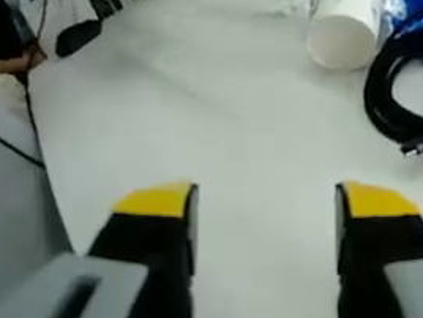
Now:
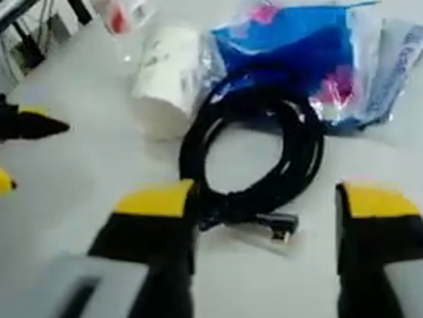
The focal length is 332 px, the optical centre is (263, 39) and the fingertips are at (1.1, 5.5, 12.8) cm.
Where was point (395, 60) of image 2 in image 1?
out of view
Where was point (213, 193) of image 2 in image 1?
[420, 119]
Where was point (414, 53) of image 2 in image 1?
out of view
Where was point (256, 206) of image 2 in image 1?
out of view
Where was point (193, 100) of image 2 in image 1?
[377, 32]
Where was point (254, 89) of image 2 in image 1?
out of view
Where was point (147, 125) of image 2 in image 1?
[324, 53]
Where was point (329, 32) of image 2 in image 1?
out of view
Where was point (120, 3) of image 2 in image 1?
out of view
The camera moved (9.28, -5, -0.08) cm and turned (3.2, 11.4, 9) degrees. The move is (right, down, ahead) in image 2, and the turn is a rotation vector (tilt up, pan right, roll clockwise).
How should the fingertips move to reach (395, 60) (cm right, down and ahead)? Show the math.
Same point in image 1: out of view, so can't triangulate
Depth by eye ~ 22.1 cm
Right of the camera ~ 9.3 cm
Down from the camera ~ 1.5 cm
From the fingertips = (right, down, depth) - fingertips = (9.3, 1.5, 22.1) - (1.1, 5.5, 12.8) = (8.2, -4.0, 9.3) cm
Would the fingertips close on that exact spot? no
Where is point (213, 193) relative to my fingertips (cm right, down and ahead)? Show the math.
Same point in image 1: (420, 119)
Lens distortion: too large to triangulate
Depth by eye ~ 18.7 cm
Right of the camera ~ -3.0 cm
Down from the camera ~ 9.4 cm
From the fingertips = (right, down, depth) - fingertips = (-3.0, 9.4, 18.7) - (1.1, 5.5, 12.8) = (-4.1, 3.9, 5.9) cm
Would the fingertips close on that exact spot? no
